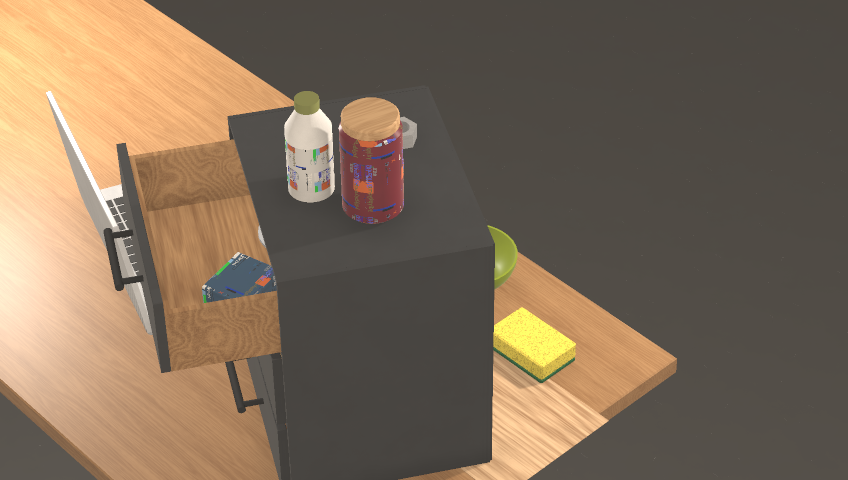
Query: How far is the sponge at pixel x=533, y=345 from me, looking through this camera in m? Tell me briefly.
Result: From where the picture was taken, the sponge at pixel x=533, y=345 is about 2.87 m away.
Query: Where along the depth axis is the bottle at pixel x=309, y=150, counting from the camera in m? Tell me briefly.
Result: The bottle at pixel x=309, y=150 appears at a camera distance of 2.53 m.
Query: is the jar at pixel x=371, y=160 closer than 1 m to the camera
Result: no
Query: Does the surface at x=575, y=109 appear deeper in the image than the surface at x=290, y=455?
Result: yes
